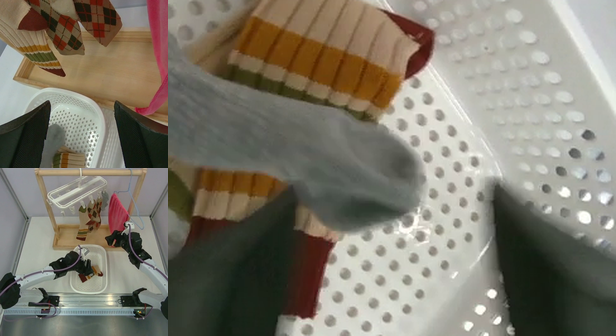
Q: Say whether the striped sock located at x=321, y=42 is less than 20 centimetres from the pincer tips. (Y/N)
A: Y
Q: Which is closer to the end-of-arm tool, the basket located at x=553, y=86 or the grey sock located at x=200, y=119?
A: the grey sock
